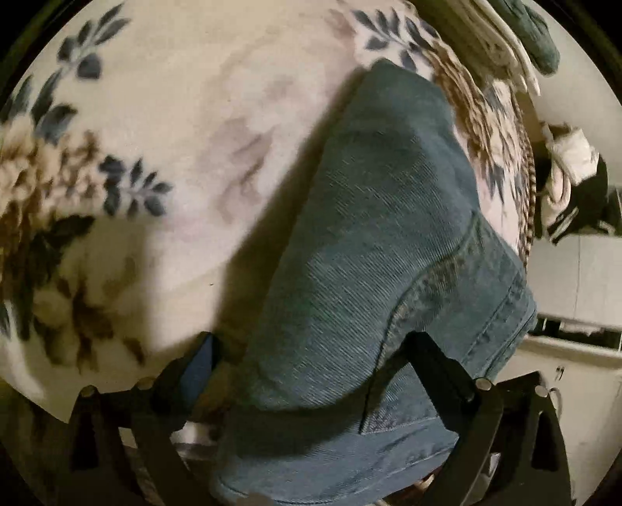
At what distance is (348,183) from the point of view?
2.92 inches

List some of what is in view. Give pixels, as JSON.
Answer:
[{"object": "floral blanket", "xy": [186, 128]}, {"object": "white cabinet", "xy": [575, 272]}]

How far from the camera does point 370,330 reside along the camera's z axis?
7.6 cm

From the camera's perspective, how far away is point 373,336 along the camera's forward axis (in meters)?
0.077
